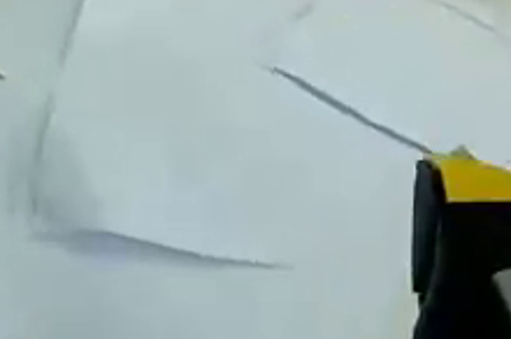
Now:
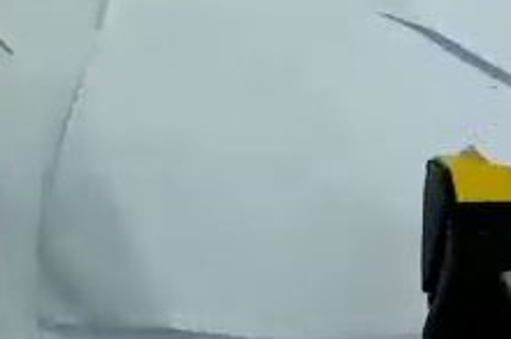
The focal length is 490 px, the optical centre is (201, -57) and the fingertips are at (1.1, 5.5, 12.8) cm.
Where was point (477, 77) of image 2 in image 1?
[346, 122]
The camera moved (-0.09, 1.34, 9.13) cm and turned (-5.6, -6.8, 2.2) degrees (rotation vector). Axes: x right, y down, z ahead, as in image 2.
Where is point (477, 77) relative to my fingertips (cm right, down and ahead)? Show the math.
Match in image 1: (346, 122)
Lens distortion: too large to triangulate
Depth by eye ≈ 18.2 cm
Right of the camera ≈ 12.0 cm
Down from the camera ≈ 5.8 cm
Offset = (right, down, depth) - fingertips = (12.0, 5.8, 18.2) - (1.1, 5.5, 12.8) = (10.9, 0.3, 5.4) cm
Between the fingers? no
